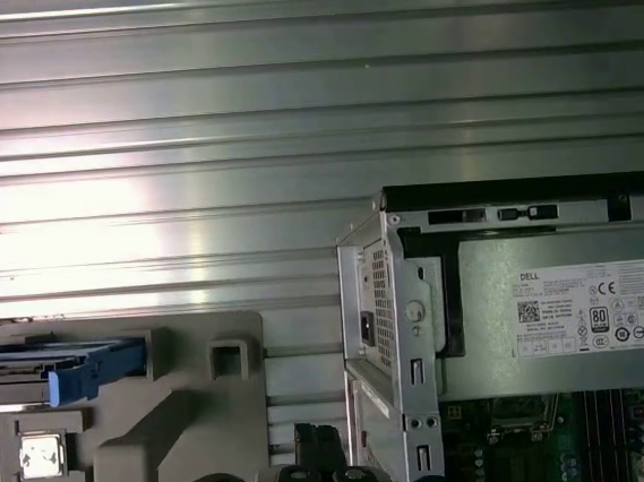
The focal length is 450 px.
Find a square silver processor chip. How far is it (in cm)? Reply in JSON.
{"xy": [41, 452], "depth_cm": 34.6}
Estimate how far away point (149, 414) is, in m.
0.29
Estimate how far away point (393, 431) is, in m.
0.21
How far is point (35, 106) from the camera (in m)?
0.38
